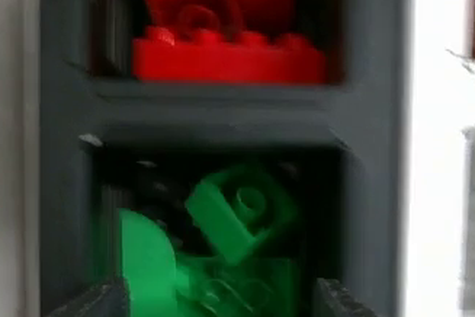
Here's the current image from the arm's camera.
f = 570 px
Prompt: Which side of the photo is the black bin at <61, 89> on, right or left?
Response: Left.

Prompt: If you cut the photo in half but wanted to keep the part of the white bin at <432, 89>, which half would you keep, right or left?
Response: Right.

